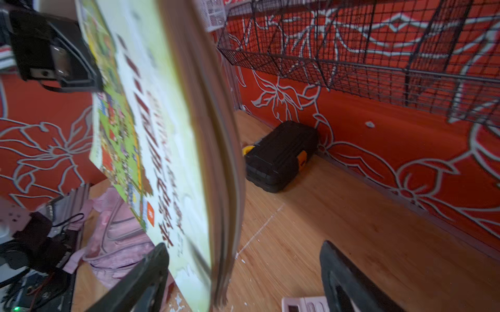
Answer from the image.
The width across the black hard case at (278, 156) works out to 14.8cm.
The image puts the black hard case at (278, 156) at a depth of 49.4cm.
